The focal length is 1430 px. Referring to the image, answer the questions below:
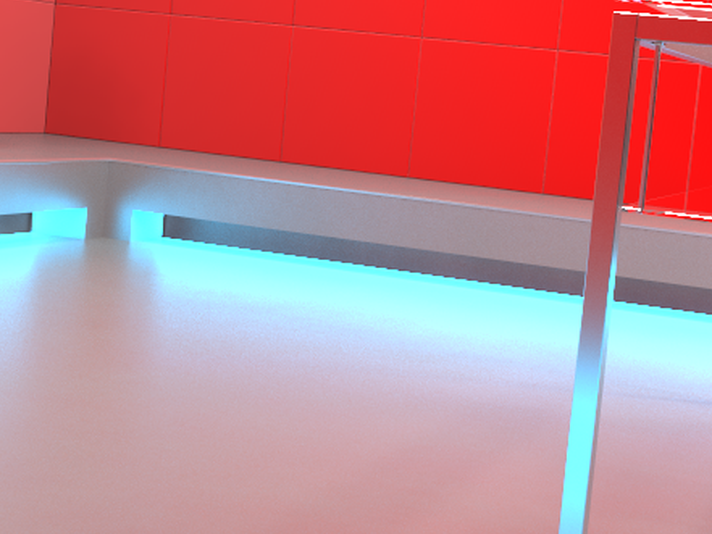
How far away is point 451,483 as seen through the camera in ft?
7.05

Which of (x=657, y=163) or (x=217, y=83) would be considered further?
(x=217, y=83)

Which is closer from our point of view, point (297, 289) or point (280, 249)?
point (297, 289)

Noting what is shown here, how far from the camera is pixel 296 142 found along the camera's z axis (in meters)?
5.26

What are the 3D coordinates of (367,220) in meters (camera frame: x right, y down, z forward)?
(0.04, -0.14, 4.31)

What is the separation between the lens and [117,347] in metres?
2.95

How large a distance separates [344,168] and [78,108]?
1121mm

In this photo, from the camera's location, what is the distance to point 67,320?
3.20 meters

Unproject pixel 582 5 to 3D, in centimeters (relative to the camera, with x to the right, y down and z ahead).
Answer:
(77, -89, 480)

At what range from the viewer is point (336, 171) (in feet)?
16.6

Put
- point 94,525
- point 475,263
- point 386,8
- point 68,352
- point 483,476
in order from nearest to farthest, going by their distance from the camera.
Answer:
point 94,525 → point 483,476 → point 68,352 → point 475,263 → point 386,8

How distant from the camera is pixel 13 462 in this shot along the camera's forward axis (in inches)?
82.4

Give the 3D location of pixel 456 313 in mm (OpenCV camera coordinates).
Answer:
(262, 122, 3743)

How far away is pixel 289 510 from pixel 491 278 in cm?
249

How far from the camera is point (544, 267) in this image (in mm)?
4314

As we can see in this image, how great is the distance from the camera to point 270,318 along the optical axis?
3433 mm

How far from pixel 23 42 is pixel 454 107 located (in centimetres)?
166

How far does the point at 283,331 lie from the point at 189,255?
1.20 metres

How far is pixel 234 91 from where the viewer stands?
5333 mm

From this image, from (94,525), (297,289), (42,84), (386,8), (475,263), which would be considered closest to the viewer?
(94,525)

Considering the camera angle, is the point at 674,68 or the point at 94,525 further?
the point at 674,68

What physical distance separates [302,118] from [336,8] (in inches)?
16.4

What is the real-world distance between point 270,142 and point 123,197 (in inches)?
32.5
